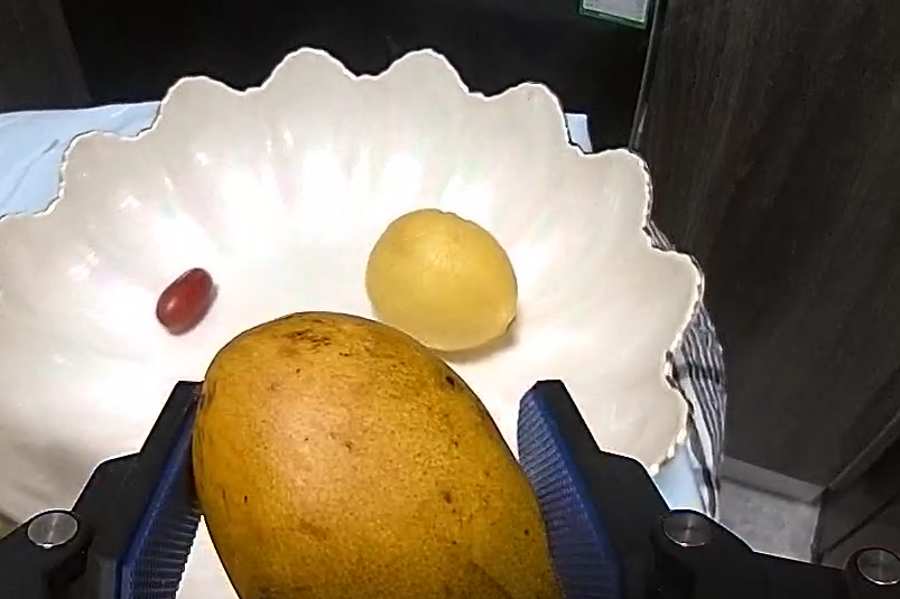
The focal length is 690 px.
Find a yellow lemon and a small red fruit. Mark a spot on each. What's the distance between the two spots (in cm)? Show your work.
Yellow lemon: at (441, 279), depth ≈ 25.9 cm
Small red fruit: at (184, 299), depth ≈ 30.0 cm
Difference across the image ≈ 11.0 cm
Depth difference = 30.0 - 25.9 = 4.1 cm
Distance = √(difference across the image² + depth difference²) = √(11.0² + 4.1²) = 11.7 cm
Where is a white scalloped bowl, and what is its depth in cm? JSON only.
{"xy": [593, 170], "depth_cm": 28.9}
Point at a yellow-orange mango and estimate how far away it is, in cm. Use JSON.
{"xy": [380, 517], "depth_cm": 8.5}
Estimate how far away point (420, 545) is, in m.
0.084
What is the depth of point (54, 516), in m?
0.076
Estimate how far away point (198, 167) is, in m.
0.342
